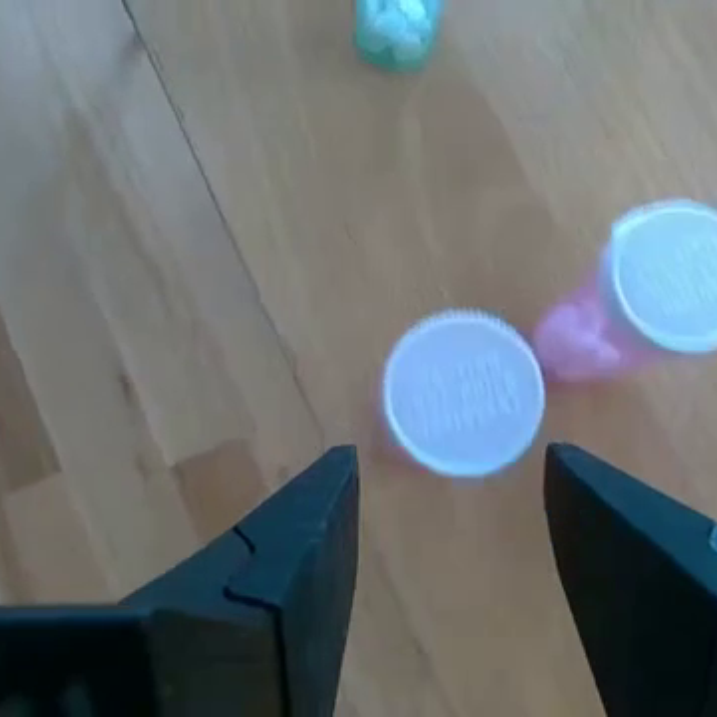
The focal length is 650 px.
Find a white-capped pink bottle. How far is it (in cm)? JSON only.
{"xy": [463, 391], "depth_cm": 11.2}
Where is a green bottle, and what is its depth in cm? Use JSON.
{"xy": [393, 30], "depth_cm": 17.2}
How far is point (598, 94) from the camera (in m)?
0.186
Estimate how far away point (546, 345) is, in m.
0.165
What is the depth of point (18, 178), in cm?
31.9
